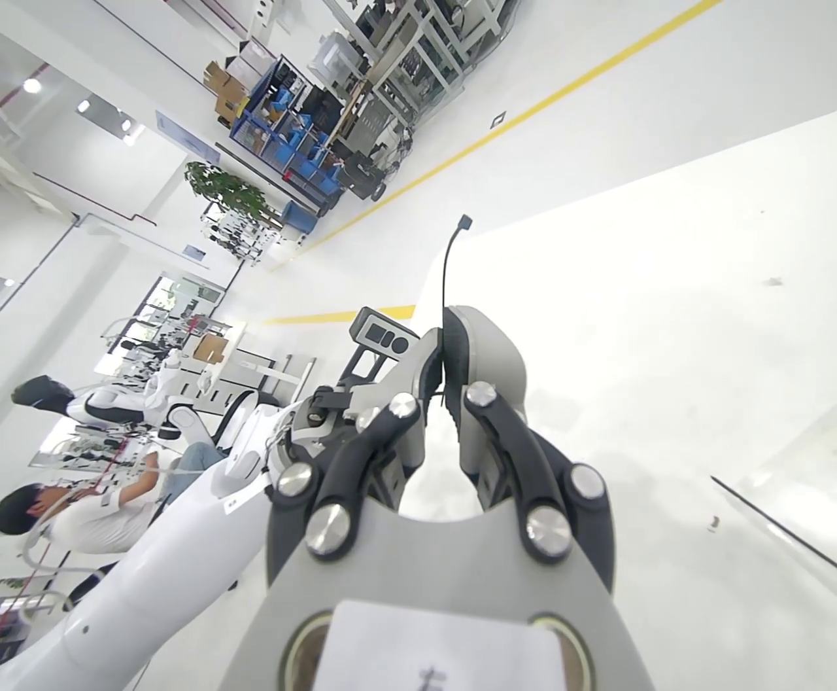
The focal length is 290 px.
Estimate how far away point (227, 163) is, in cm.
451.3
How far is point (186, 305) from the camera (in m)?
5.195
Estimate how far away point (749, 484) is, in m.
0.216
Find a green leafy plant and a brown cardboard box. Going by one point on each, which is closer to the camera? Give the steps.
Green leafy plant: pixel (213, 183), depth: about 460.4 cm
Brown cardboard box: pixel (210, 349), depth: about 247.9 cm
Comparison: 247.9 < 460.4
Closer: brown cardboard box
